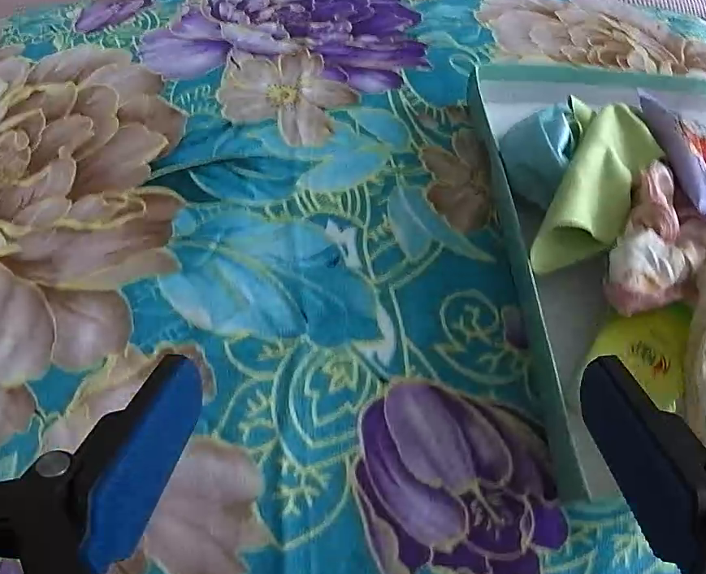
Prompt: Estimate how far from the lens the spot at (398, 563) is. Give it in centimetres. Roughly is fine. Digits only.
Response: 17

Prompt: Which is closer: the spot at (700, 263), the spot at (168, 117)?
Response: spot at (700, 263)

Prompt: Which of these is closer to the viewer: the spot at (237, 45) or the spot at (599, 192)?
Response: spot at (599, 192)

Prompt: Estimate the camera's range to the spot at (259, 258). Give it in centimetres. Roughly is fine. Digits only.
Response: 23

Prompt: What distance is the spot at (13, 419) from the camera at? Give it in centimetres. Roughly is fine. Digits only.
Response: 19

Prompt: Compute the norm of the vector from the spot at (168, 117) to the spot at (599, 192). Give it in centimetres. Roughly is fine. Digits only.
Response: 24

